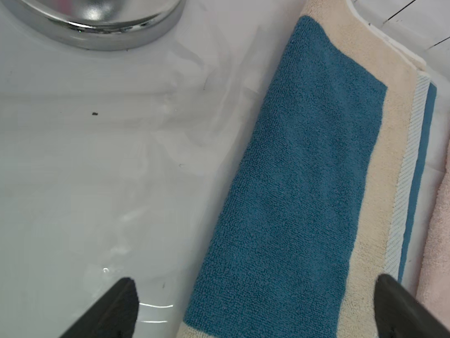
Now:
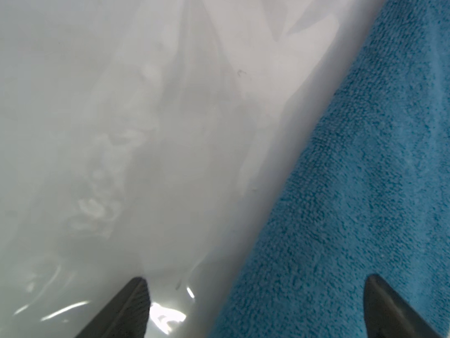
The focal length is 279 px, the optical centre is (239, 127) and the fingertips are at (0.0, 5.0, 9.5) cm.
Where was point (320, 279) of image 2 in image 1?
[240, 266]
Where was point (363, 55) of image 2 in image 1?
[249, 142]
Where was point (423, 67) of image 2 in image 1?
[280, 139]
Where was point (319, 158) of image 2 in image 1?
[230, 202]
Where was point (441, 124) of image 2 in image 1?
[305, 165]
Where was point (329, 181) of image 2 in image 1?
[236, 213]
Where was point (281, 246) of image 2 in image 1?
[215, 252]
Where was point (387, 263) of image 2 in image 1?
[286, 252]
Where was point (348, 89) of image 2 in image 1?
[242, 161]
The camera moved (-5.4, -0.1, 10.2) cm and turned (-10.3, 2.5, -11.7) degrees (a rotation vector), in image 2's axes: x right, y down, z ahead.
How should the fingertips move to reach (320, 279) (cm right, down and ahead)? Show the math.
In image 1: (240, 266)
Lens distortion: small
With the camera's turn undone = (240, 266) rotated by (10.3, -2.5, 11.7) degrees = (207, 205)
Parallax in x = 207 - 320 = -113 px
Pixels from centre = 207 - 239 = -32 px
Depth = (focal length * move right - pixels from centre * move ahead) / parallax = (279 * (-5.4) - (-32) * 10.2) / (-113) = (-1506.6 - (-326.4)) / (-113) = -1180.2 / (-113) = 10.4 cm
Right of the camera ~ 3.0 cm
Down from the camera ~ 5.3 cm
From the fingertips = (right, down, depth) - fingertips = (3.0, 5.3, 10.4) - (0.0, 5.0, 9.5) = (3.0, 0.3, 0.9) cm
Between the fingers? maybe
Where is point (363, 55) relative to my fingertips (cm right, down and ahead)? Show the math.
In image 1: (249, 142)
Lens distortion: small
With the camera's turn undone = (249, 142) rotated by (10.3, -2.5, 11.7) degrees = (239, 92)
Parallax in x = 239 - 363 = -124 px
Pixels from centre = 239 - 239 = 0 px
Depth = (focal length * move right - pixels from centre * move ahead) / parallax = (279 * (-5.4) - 0 * 10.2) / (-124) = (-1506.6 - 0) / (-124) = -1506.6 / (-124) = 12.1 cm
Right of the camera ~ 5.4 cm
Down from the camera ~ -2.9 cm
From the fingertips = (right, down, depth) - fingertips = (5.4, -2.9, 12.1) - (0.0, 5.0, 9.5) = (5.4, -7.9, 2.6) cm
Between the fingers? no
